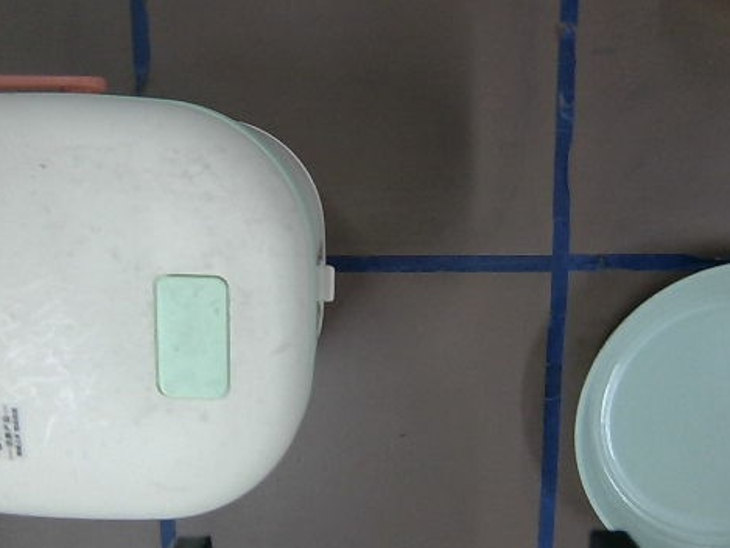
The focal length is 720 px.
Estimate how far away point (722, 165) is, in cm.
41.6
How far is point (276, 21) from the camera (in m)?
0.411
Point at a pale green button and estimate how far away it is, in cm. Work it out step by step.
Pixel: (190, 304)
Edge pixels: (192, 276), (192, 397)
Apparent span = 397 - 276 = 121 px
Real span ≈ 4.4 cm
Distance = focal length * real span / apparent span = 720 * 4.4 / 121 = 26.2 cm
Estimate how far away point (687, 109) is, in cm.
41.0
